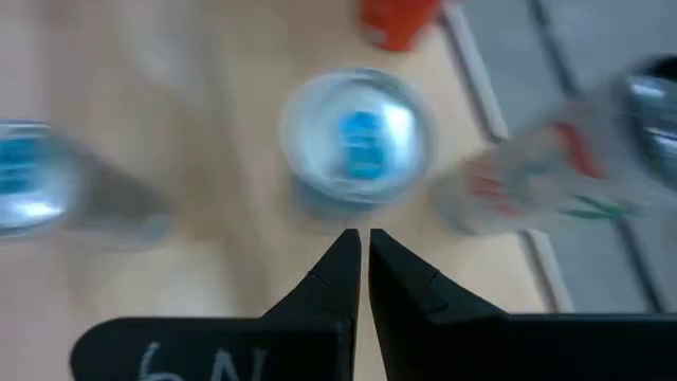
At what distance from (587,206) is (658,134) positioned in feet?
0.12

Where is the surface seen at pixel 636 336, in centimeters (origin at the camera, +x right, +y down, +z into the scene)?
(3.2, 1.6, 3.6)

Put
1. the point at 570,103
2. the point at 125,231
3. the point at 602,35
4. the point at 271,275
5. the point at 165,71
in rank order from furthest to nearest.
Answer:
the point at 602,35
the point at 165,71
the point at 271,275
the point at 125,231
the point at 570,103

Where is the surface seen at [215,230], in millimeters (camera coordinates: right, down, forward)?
(-97, 35, 275)

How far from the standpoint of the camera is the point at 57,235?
0.517 ft

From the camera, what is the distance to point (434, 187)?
0.26 metres

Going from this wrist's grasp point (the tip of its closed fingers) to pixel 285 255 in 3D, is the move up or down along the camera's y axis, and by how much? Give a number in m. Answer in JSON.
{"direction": "down", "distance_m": 0.029}

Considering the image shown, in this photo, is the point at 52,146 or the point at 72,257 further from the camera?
the point at 72,257

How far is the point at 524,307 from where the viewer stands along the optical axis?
10.09 inches

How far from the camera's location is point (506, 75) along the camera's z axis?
4.537 ft

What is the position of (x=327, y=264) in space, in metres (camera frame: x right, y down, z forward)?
(-0.002, 0.018, 0.079)

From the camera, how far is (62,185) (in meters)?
0.14

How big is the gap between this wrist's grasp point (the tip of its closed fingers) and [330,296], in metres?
0.05

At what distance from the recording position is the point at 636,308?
1259mm

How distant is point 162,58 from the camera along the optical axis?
299 mm

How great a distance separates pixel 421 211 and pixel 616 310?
1.44 meters

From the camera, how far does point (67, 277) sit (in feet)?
0.82

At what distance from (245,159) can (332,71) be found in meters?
0.10

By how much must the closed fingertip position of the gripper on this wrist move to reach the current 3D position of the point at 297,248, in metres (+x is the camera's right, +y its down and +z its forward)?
(-0.037, 0.024, 0.130)

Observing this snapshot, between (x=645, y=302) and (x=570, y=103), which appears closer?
(x=570, y=103)

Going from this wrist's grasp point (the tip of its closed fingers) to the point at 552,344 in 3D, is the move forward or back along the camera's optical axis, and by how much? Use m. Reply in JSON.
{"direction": "back", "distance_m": 0.073}

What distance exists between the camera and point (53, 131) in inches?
5.84

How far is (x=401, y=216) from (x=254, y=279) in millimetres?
126

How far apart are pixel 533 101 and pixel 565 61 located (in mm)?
273

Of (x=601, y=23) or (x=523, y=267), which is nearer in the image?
(x=523, y=267)

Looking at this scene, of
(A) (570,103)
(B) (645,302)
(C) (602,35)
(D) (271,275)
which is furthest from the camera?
(C) (602,35)

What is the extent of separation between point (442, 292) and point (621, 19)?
2.13 metres
